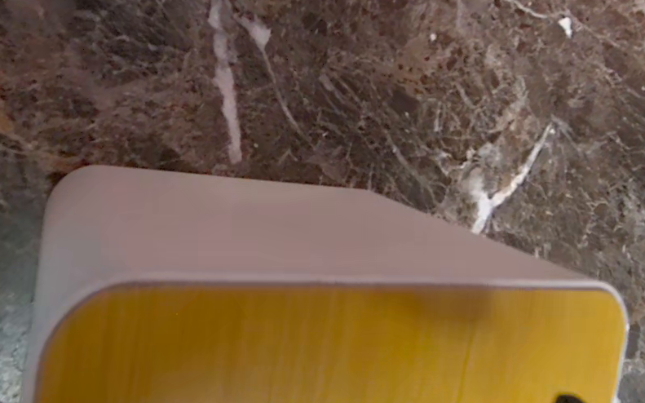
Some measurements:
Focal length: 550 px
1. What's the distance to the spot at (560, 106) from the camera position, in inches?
9.8 inches.
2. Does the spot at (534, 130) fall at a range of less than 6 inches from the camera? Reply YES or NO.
NO.
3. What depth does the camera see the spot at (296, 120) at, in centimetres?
19.1 centimetres.
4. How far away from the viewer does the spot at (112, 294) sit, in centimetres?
7.9 centimetres.
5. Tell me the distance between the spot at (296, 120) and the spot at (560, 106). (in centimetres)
12.7 centimetres.
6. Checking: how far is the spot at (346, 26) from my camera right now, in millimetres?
191 millimetres.
